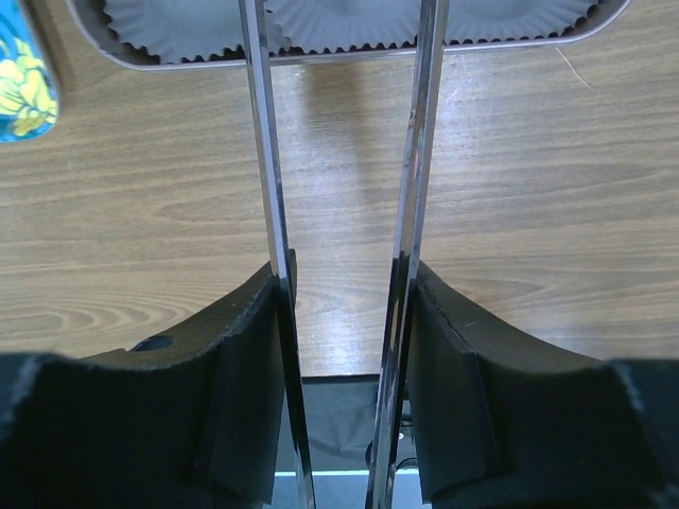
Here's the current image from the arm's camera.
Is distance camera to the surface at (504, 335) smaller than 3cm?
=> No
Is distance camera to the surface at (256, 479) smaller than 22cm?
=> Yes
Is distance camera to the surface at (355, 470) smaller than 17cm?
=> No
